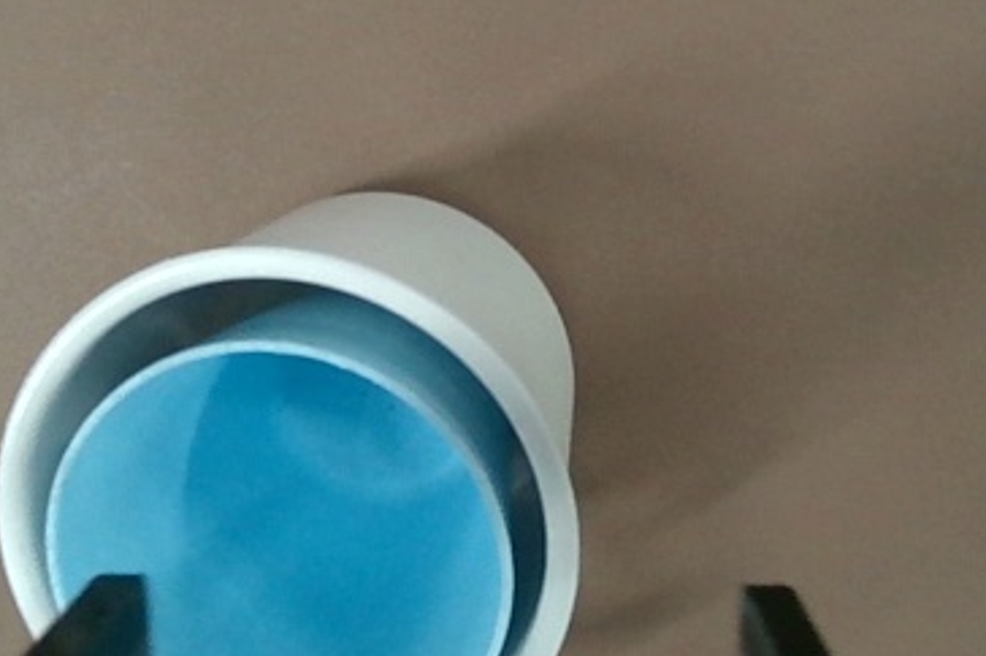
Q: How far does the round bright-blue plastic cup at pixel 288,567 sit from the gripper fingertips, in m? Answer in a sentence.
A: The Euclidean distance from the gripper fingertips to the round bright-blue plastic cup at pixel 288,567 is 0.048 m.
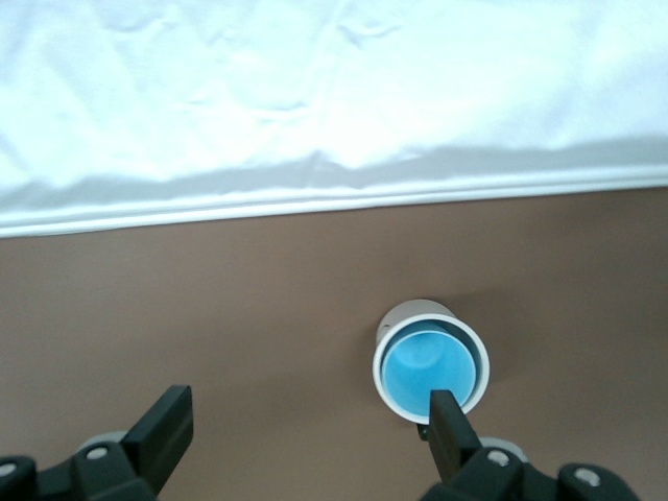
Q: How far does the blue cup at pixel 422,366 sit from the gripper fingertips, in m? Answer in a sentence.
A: The Euclidean distance from the gripper fingertips to the blue cup at pixel 422,366 is 0.208 m.
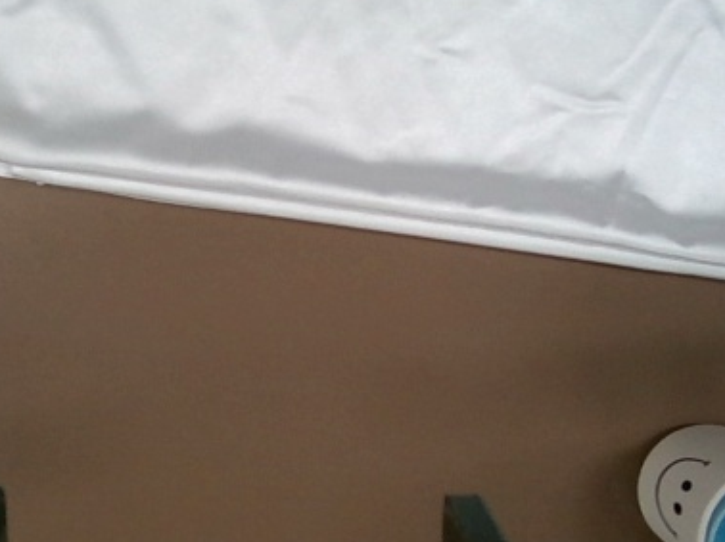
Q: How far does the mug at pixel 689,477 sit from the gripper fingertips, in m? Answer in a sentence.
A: The Euclidean distance from the gripper fingertips to the mug at pixel 689,477 is 0.386 m.
